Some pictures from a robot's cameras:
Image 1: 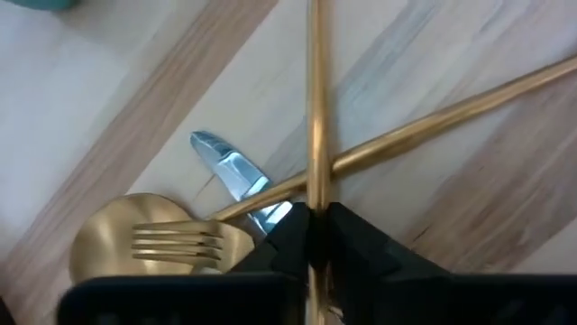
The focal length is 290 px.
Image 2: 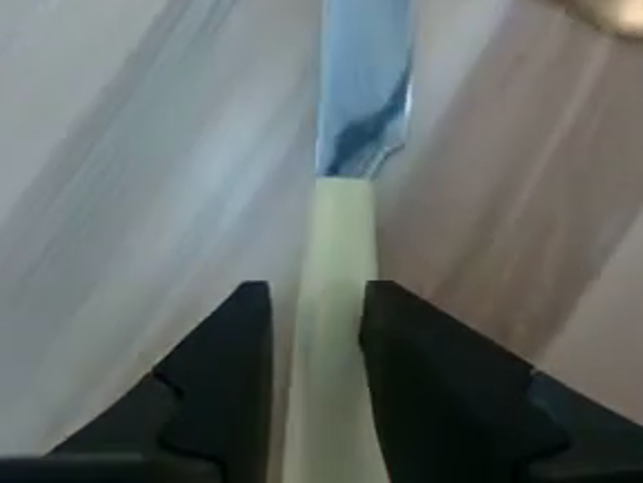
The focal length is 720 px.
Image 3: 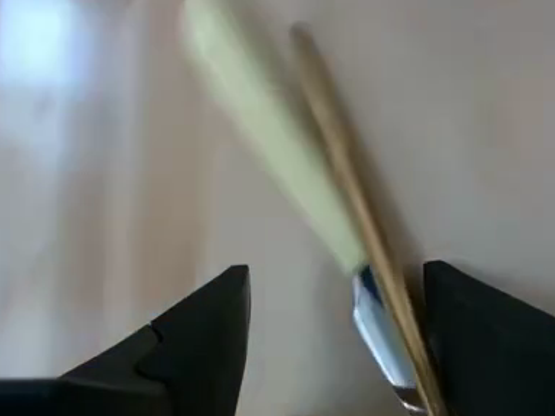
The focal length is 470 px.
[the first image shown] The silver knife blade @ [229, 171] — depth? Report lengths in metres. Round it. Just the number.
0.13

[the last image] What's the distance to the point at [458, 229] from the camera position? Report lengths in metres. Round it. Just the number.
0.10

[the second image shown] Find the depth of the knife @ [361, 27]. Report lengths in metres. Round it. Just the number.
0.13

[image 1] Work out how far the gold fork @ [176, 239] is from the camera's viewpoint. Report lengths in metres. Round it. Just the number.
0.12

